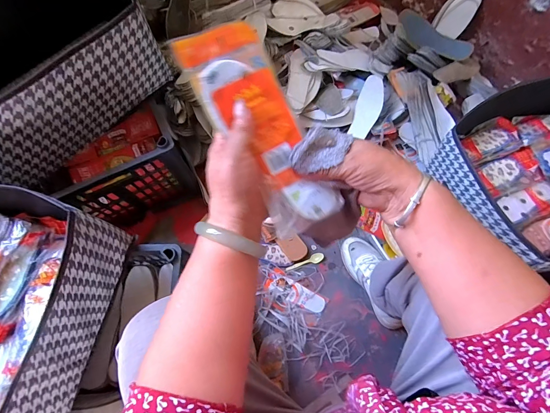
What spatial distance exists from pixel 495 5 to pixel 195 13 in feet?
2.97

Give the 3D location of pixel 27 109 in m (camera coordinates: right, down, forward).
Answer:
(-0.410, -0.161, 0.491)

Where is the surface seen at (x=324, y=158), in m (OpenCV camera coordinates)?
(0.050, -0.049, 0.301)

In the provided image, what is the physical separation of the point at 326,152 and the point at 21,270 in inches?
22.41

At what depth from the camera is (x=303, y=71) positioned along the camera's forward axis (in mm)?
805

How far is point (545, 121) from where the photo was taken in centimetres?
66.8

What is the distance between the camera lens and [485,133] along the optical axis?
658mm

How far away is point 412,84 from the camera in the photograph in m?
0.77

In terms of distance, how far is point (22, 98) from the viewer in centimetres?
47.8

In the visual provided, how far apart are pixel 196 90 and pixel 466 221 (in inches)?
11.18

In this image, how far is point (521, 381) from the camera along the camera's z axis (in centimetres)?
24.6

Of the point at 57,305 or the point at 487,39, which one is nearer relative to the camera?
the point at 57,305

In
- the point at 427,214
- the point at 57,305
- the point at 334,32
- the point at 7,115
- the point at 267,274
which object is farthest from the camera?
the point at 334,32

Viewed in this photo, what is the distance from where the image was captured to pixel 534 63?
87.5 centimetres

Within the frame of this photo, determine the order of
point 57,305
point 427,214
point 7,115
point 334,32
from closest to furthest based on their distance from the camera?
point 427,214 < point 57,305 < point 7,115 < point 334,32

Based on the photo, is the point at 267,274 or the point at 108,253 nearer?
the point at 108,253

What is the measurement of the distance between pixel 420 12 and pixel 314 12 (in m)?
0.45

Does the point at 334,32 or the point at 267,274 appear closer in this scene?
the point at 267,274

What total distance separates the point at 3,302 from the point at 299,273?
1.981ft

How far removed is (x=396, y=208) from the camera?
303 mm

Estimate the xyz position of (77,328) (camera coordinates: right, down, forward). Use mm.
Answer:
(-285, 176, 426)

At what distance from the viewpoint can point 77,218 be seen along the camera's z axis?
39.7 cm

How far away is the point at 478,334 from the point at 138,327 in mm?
343
